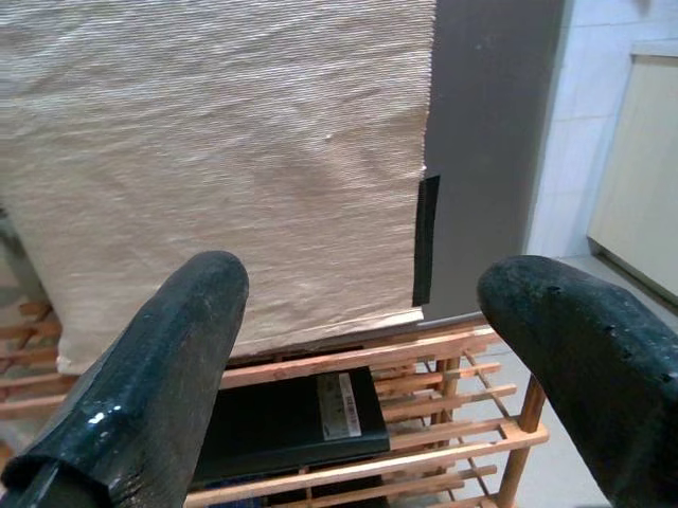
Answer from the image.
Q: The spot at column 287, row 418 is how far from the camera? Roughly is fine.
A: 501 mm.
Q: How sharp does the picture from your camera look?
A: The picture is a little soft and grainy, but the main shapes are still easy to make out.
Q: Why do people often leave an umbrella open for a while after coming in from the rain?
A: Leaving it open lets the fabric dry out so it doesn't get musty or moldy.
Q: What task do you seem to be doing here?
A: Possibly reaching toward a cloth above a rack
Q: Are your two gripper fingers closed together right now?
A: No, your two fingers are spread apart with a gap between them.
